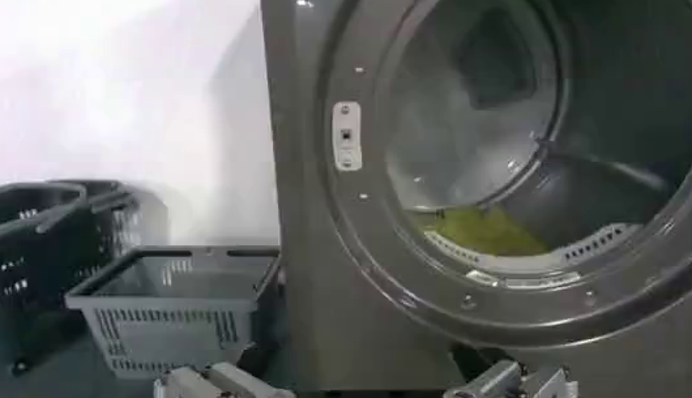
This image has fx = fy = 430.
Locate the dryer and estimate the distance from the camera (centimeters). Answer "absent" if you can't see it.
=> (306,170), 2 centimetres
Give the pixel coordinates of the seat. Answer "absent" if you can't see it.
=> absent
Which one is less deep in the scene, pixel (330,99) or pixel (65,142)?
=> pixel (330,99)
